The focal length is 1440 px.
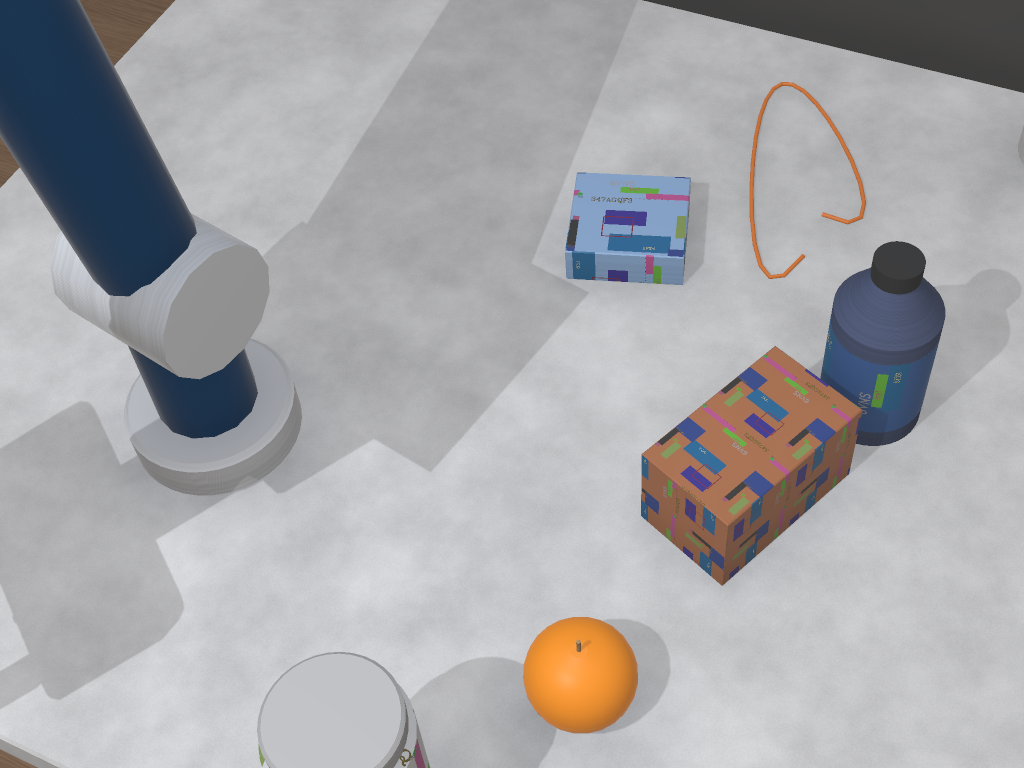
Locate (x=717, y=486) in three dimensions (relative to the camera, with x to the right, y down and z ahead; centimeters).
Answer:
(11.9, 5.9, 83.6)

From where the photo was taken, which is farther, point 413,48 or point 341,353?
point 413,48

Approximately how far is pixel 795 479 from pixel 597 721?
0.613ft

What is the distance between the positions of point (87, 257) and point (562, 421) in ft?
1.081

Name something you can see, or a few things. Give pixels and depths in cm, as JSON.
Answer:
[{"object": "box", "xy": [628, 228], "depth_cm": 102.0}]

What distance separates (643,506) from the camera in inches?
35.34

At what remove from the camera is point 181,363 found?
0.829 m

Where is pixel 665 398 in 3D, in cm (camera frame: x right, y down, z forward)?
(10.3, 1.0, 96.5)

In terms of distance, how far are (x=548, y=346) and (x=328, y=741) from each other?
1.280ft

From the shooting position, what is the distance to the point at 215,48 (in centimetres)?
121.8

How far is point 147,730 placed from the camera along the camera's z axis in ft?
2.770

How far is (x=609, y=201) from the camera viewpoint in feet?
3.404

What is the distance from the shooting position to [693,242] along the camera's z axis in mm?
1048

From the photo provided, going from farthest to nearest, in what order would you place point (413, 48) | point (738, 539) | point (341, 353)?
point (413, 48), point (341, 353), point (738, 539)

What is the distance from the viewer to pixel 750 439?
0.855 m

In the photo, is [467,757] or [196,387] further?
[196,387]

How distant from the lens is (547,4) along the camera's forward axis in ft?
4.014

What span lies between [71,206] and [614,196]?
42.4 centimetres
